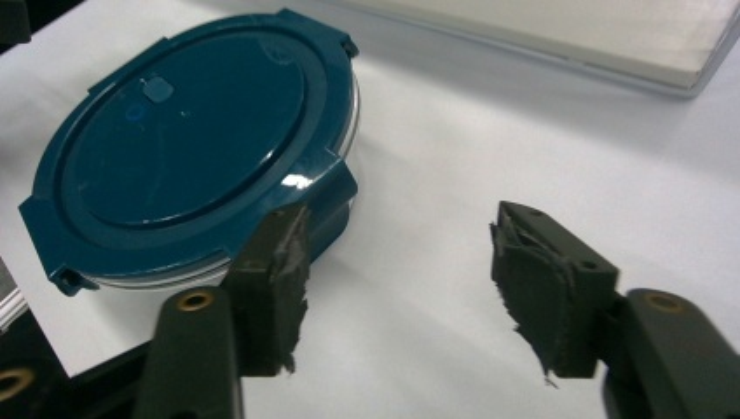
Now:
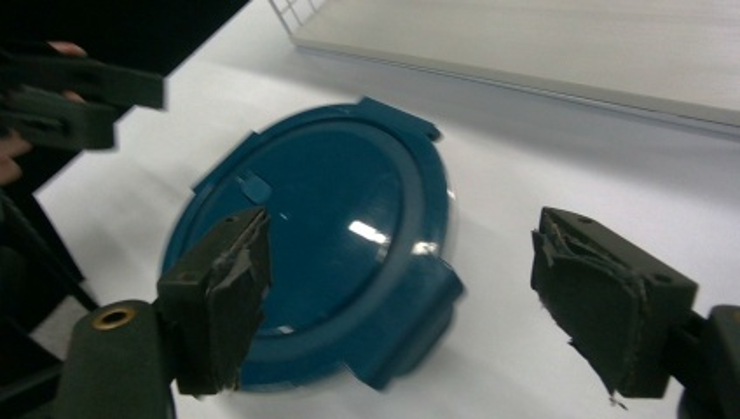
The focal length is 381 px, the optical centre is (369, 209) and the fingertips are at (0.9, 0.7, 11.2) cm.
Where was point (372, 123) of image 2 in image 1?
[288, 32]
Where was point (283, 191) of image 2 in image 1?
[185, 91]
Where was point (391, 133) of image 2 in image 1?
[305, 42]
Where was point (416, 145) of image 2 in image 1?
[328, 53]
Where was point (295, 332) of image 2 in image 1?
[181, 221]
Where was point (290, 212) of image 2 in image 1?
[190, 110]
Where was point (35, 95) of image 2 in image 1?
out of view
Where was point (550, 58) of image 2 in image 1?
[479, 3]
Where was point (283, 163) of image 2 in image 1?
[190, 66]
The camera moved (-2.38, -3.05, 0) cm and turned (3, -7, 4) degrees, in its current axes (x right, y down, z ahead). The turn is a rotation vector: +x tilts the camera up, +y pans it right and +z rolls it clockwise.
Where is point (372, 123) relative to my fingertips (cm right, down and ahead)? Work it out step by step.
Same point in image 1: (288, 32)
Lens distortion: small
Without the rotation = (288, 32) rotated by (-3, 7, -4) degrees = (326, 63)
Disparity in y = 63 - 123 = -60 px
Pixels from centre = 63 - 209 = -146 px
Depth = (focal length * move down - pixels from centre * move ahead) / disparity = (381 * (-3.05) - (-146) * 0) / (-60) = (-1162.05 - 0) / (-60) = -1162.05 / (-60) = 19.4 cm
Right of the camera = (x - centre x) * depth / focal length = (372 - 369) * 19.4 / 381 = 0.2 cm
Down from the camera = (y - centre y) * depth / focal length = (123 - 209) * 19.4 / 381 = -4.4 cm
From the fingertips = (right, down, depth) - fingertips = (0.2, -4.4, 19.4) - (0.9, 0.7, 11.2) = (-0.7, -5.1, 8.2) cm
Would closing now pinch that exact spot? no
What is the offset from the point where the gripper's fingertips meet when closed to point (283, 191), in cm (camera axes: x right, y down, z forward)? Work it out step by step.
Same point in image 1: (185, 91)
Lens distortion: small
Without the rotation = (185, 91) rotated by (-3, 7, -4) degrees = (235, 128)
Disparity in y = 128 - 191 = -63 px
Pixels from centre = 128 - 209 = -81 px
Depth = (focal length * move down - pixels from centre * move ahead) / disparity = (381 * (-3.05) - (-81) * 0) / (-63) = (-1162.05 - 0) / (-63) = -1162.05 / (-63) = 18.4 cm
Right of the camera = (x - centre x) * depth / focal length = (283 - 369) * 18.4 / 381 = -4.2 cm
Down from the camera = (y - centre y) * depth / focal length = (191 - 209) * 18.4 / 381 = -0.9 cm
From the fingertips = (right, down, depth) - fingertips = (-4.2, -0.9, 18.4) - (0.9, 0.7, 11.2) = (-5.1, -1.6, 7.2) cm
Would closing now pinch that exact spot? no
